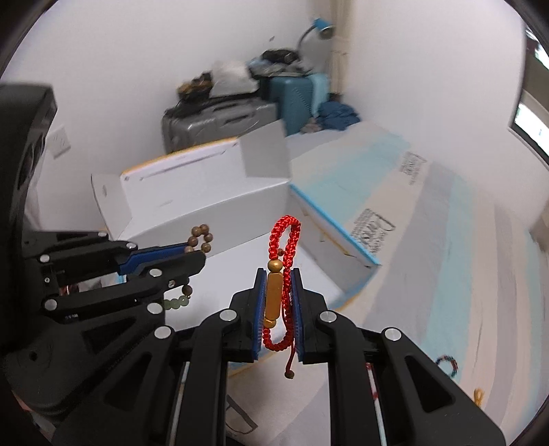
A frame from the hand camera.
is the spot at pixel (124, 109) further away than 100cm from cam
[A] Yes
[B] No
B
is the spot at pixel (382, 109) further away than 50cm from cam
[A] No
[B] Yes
B
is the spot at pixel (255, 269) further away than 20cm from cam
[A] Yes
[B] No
A
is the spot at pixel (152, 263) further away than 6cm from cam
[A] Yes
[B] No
A
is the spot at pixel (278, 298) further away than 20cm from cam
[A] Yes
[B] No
B
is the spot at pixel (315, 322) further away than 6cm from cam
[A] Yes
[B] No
A
